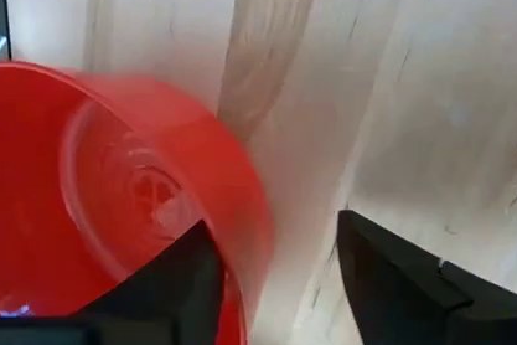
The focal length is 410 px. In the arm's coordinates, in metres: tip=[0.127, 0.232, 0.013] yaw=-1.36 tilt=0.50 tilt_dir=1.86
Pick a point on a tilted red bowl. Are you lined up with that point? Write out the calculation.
Tilted red bowl: pixel (81, 185)
Where the gripper would land: (291, 234)
Gap right in the picture ≈ -0.099 m
Gap up in the picture ≈ -0.013 m (measured parallel to the ground, though from here the point appears above the landing spot)
Picture right, in the arm's axes = (cos(yaw), sin(yaw)) = (cos(-1.36), sin(-1.36)) = (0.209, -0.978)
Picture up, in the arm's axes = (-sin(yaw), cos(yaw)) = (0.978, 0.209)
Move = gap right · picture right + gap up · picture up = -0.099 · (0.209, -0.978) + (-0.013) · (0.978, 0.209) = (-0.033, 0.094) m
Goal = tip + move = (0.127, 0.232) + (-0.033, 0.094) = (0.094, 0.326) m
Distance to move = √((-0.033)² + 0.094²) = 0.100 m
Lined up (within 0.02 m)? 0.100 ≥ 0.02, so no
